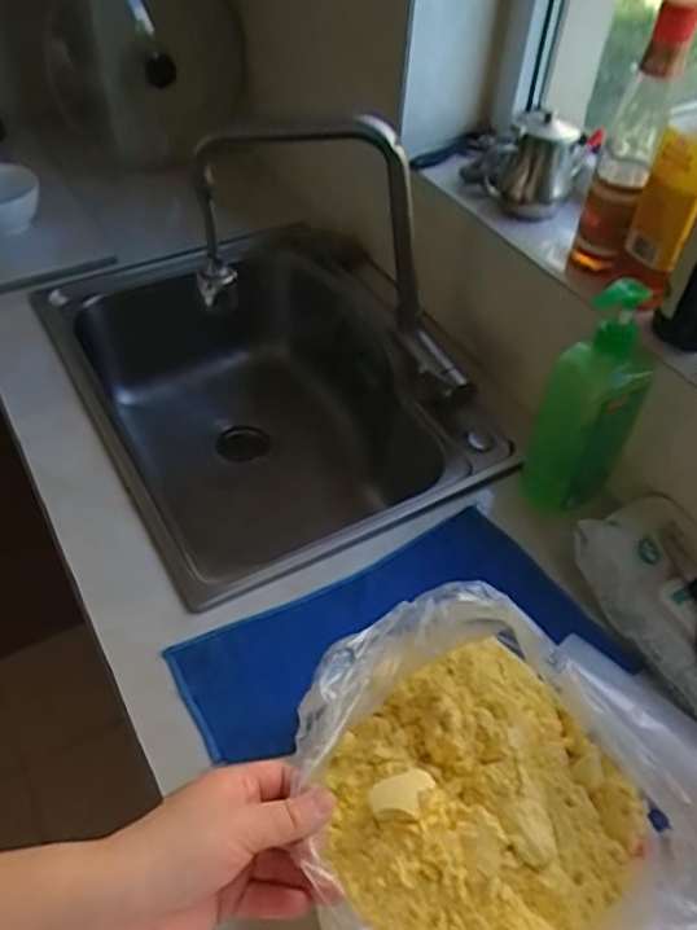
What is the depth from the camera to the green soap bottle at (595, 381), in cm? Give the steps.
Edges: (641, 283), (542, 510)
Actual size parallel to the image plane ~ 24.5 cm
Size in the image = sqrt((641 - 542)**2 + (510 - 283)**2) = 248 px
Focal length ~ 740 px
Distance = focal length * actual size / size in the image = 740 * 24.5 / 248 = 73.1 cm
